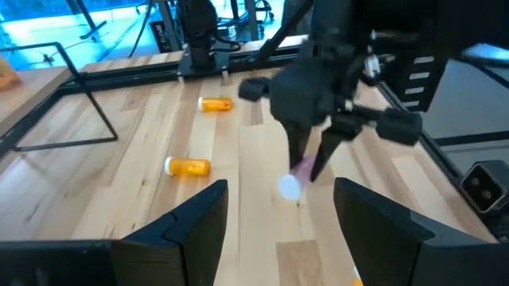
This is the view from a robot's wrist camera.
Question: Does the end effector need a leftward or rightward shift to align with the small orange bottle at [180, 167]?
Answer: left

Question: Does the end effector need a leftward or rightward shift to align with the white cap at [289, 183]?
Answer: right

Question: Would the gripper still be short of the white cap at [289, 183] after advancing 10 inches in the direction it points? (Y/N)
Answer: N

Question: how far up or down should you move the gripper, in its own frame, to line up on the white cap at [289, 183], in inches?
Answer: 3.3 inches down

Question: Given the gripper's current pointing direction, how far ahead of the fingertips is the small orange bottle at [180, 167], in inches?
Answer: 9.9 inches

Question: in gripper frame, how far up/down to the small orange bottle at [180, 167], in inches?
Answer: 4.1 inches down

